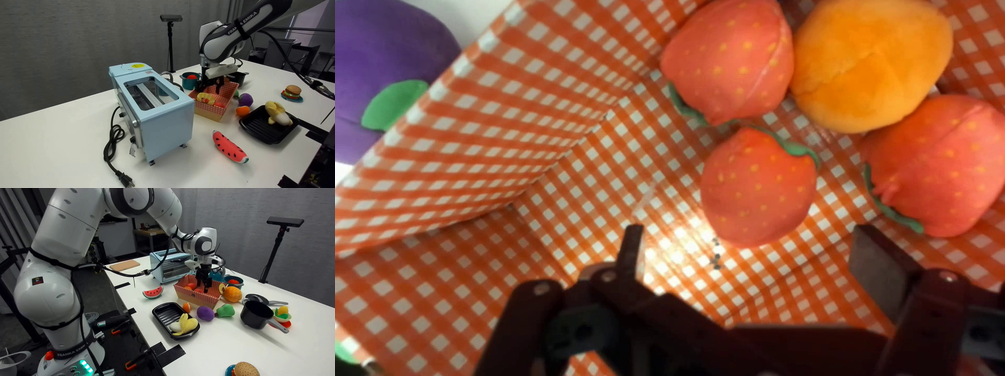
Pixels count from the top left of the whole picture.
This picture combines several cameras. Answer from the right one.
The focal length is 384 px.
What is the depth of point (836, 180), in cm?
19.7
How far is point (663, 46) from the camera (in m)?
0.167
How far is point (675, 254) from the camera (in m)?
0.215
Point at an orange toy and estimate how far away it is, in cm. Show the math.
Position in the image: (871, 63)
Opposite edges: (794, 67), (945, 67)
Apparent size = 945 - 794 = 151 px
Actual size ≈ 5.4 cm
Distance from the camera = focal length × actual size / apparent size = 384 × 5.4 / 151 = 13.7 cm
